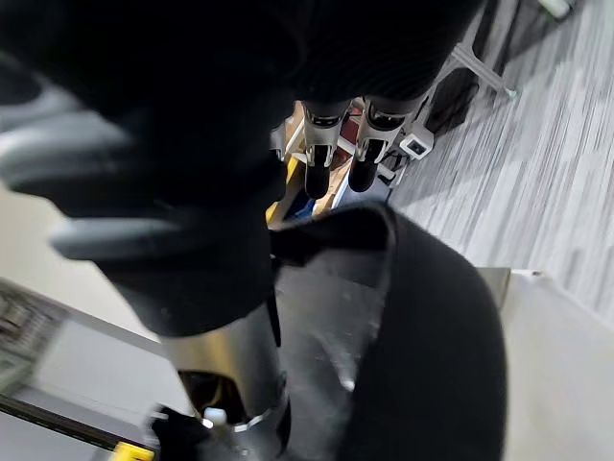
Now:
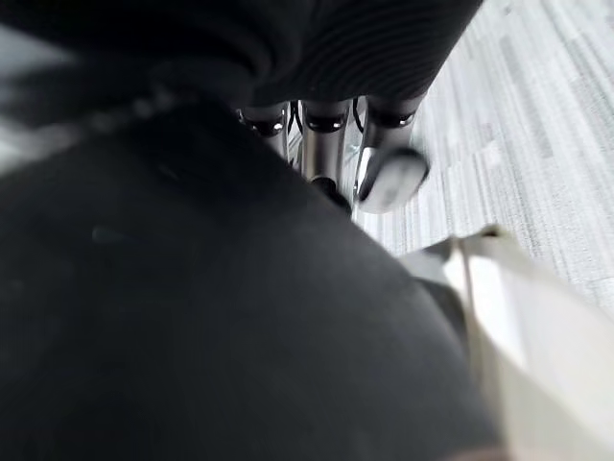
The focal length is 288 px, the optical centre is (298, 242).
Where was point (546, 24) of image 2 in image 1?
out of view
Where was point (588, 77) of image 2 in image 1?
out of view
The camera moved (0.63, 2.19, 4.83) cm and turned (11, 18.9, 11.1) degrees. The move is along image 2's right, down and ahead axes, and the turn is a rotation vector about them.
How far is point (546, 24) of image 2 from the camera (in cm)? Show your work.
Same point in image 1: out of view, so can't triangulate
Depth by eye ~ 73.2 cm
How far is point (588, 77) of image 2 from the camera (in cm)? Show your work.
Same point in image 1: out of view, so can't triangulate
Depth by eye ~ 60.6 cm
